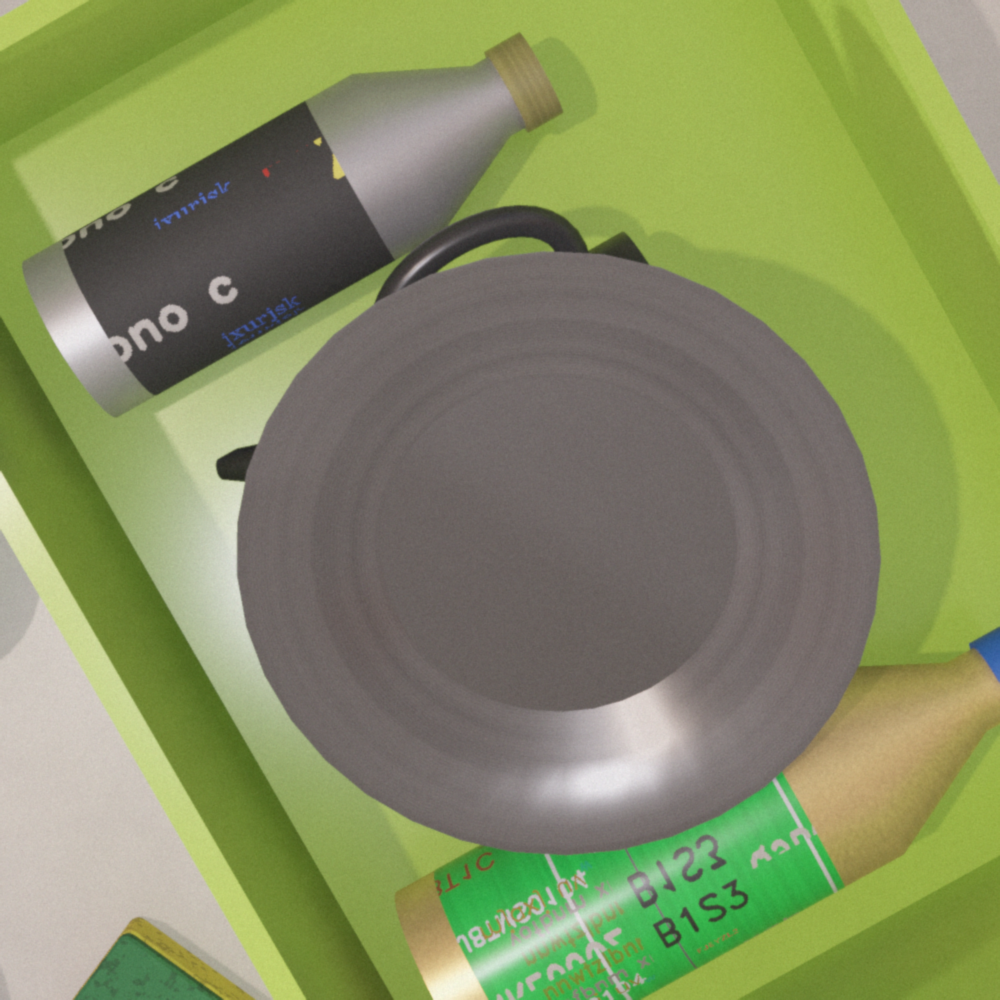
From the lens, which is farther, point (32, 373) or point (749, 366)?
point (32, 373)

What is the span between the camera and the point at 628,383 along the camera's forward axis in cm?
63.2

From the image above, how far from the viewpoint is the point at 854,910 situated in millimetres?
744

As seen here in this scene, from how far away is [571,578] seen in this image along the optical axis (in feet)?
2.15

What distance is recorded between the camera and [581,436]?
639mm

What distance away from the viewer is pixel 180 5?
2.205 ft

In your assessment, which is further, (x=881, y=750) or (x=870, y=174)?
(x=870, y=174)

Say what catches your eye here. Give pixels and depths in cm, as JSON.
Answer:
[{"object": "bottle", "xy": [278, 220], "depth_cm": 66.8}]

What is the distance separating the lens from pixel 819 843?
0.67 metres

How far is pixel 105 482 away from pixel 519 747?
177 mm

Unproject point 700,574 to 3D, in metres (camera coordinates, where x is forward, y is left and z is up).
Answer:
(0.652, -0.062, -0.023)

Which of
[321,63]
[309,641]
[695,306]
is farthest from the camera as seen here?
[321,63]

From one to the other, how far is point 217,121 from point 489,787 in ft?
0.81

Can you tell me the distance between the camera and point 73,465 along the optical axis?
0.71m

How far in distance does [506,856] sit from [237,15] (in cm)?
29.7

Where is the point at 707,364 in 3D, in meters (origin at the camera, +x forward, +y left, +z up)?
(0.621, -0.061, 0.040)

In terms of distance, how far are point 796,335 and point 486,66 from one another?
5.60 inches

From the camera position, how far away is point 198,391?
2.399ft
